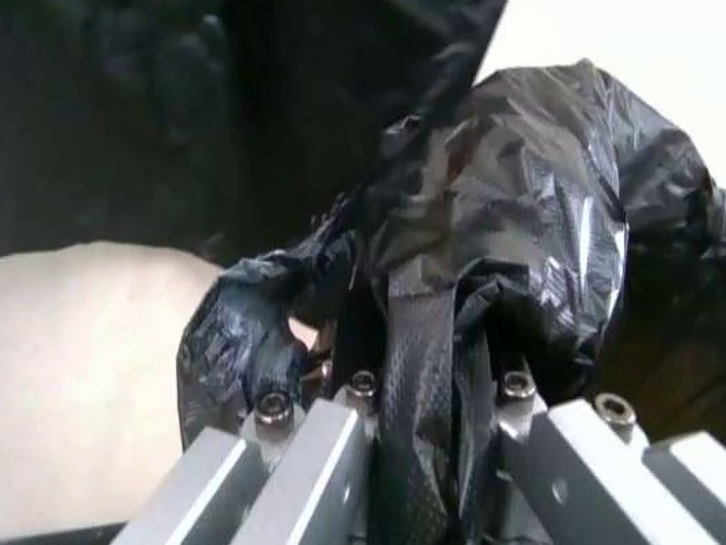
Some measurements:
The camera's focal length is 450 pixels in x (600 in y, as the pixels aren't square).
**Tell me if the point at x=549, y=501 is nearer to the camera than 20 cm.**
yes

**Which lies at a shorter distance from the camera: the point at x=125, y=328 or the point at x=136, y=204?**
the point at x=136, y=204

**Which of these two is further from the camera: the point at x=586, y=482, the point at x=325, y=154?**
the point at x=325, y=154

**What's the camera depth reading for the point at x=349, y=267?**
13.1 cm

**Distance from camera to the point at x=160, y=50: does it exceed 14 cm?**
yes

